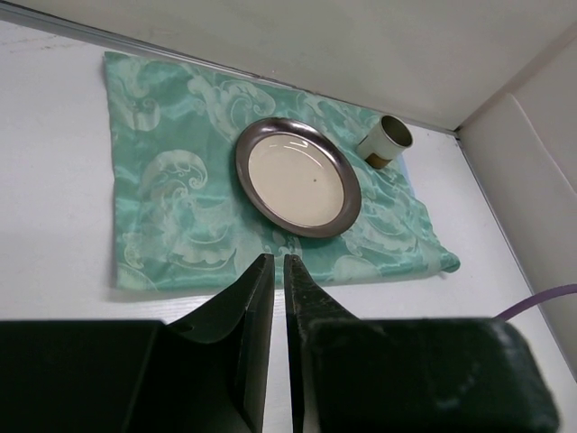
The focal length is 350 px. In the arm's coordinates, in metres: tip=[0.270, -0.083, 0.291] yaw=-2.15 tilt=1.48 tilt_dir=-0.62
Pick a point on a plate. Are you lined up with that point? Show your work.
Plate: at (295, 175)
Spot straight below the gripper: (164, 373)
Error right in the image ≈ 0.146 m
Error up in the image ≈ 0.307 m
Image right, in the arm's axes = (cos(yaw), sin(yaw)) = (cos(-2.15), sin(-2.15)) = (-0.547, -0.837)
Image up, in the arm's axes = (-sin(yaw), cos(yaw)) = (0.837, -0.547)
Move = error right * image right + error up * image up = 0.146 * (-0.547, -0.837) + 0.307 * (0.837, -0.547) = (0.177, -0.290) m
New position = tip + move = (0.270, -0.083) + (0.177, -0.290) = (0.447, -0.373) m
Distance to move = sqrt(0.177^2 + (-0.290)^2) = 0.340 m
Lined up (within 0.02 m)? 0.340 >= 0.02, so no
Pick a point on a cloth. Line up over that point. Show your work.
Cloth: at (189, 229)
Spot straight below the gripper: (164, 373)
Error right in the image ≈ -0.002 m
Error up in the image ≈ 0.169 m
Image right, in the arm's axes = (cos(yaw), sin(yaw)) = (cos(-2.15), sin(-2.15)) = (-0.547, -0.837)
Image up, in the arm's axes = (-sin(yaw), cos(yaw)) = (0.837, -0.547)
Move = error right * image right + error up * image up = -0.002 * (-0.547, -0.837) + 0.169 * (0.837, -0.547) = (0.143, -0.091) m
New position = tip + move = (0.270, -0.083) + (0.143, -0.091) = (0.413, -0.174) m
Distance to move = sqrt(0.143^2 + (-0.091)^2) = 0.169 m
Already lined up (within 0.02 m)? 0.169 >= 0.02, so no
